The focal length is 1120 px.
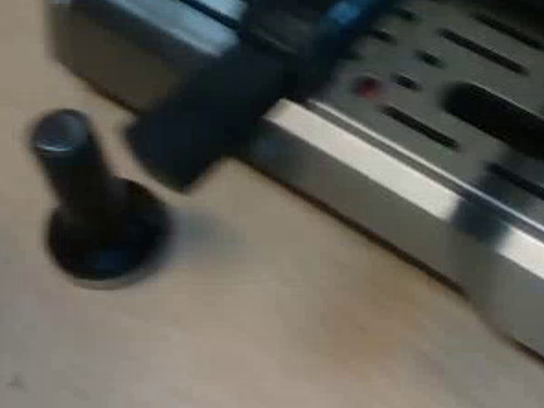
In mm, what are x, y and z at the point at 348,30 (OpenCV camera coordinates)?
(22, -51, 327)

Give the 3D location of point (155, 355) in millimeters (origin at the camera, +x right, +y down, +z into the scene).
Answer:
(-45, 60, 449)

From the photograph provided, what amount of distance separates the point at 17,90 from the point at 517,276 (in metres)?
0.269

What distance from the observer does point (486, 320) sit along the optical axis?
0.435m

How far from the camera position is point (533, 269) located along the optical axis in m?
0.384

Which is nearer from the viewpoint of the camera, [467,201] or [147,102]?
[467,201]

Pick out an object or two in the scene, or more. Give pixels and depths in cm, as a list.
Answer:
- black knob (90,203): 45.2 cm

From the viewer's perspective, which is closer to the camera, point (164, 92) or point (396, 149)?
point (396, 149)

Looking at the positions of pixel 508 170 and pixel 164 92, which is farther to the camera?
pixel 164 92

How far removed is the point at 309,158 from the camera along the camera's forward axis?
17.63 inches

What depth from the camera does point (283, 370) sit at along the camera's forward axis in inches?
17.16

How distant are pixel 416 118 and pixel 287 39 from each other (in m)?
0.126

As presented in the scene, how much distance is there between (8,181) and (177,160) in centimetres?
23.1

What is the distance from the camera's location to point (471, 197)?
0.407 m

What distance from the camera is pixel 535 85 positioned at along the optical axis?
433 mm

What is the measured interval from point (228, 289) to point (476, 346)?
104mm

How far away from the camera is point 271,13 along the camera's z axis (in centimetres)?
32.6

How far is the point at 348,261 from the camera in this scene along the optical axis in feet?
1.514
